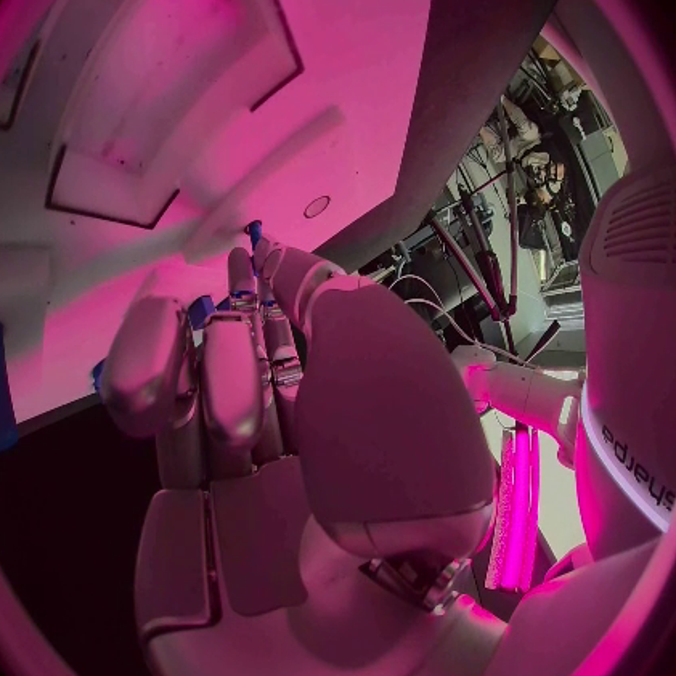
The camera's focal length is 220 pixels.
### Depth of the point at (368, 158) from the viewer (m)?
0.139 m

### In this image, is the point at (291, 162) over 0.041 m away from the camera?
Yep

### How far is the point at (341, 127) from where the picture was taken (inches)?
3.8 in

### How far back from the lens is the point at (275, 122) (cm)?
7.2 cm

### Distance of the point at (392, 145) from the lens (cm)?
13.9 cm

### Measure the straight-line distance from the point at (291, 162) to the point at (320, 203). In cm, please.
6.1 cm

